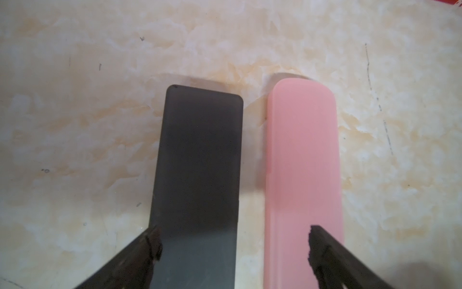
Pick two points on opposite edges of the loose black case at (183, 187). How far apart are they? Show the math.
True span ~ 6.7 cm
Edges: (153, 186), (238, 191)
Apparent span = sqrt((238 - 153)**2 + (191 - 186)**2) = 85 px
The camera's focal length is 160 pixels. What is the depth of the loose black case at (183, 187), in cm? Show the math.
Depth = focal length * true span / apparent span = 160 * 6.7 / 85 = 12.6 cm
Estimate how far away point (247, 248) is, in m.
0.153
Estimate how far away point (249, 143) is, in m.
0.169
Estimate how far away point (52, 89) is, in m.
0.142
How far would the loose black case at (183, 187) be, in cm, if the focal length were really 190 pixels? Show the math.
Depth = focal length * true span / apparent span = 190 * 6.7 / 85 = 15.0 cm
